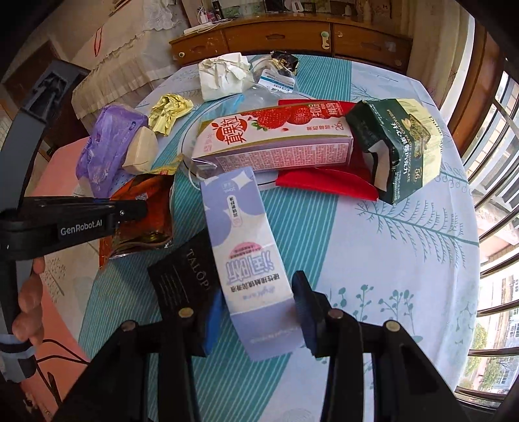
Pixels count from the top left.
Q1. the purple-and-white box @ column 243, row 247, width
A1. 35mm

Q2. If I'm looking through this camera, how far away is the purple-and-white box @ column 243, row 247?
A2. Roughly 107mm.

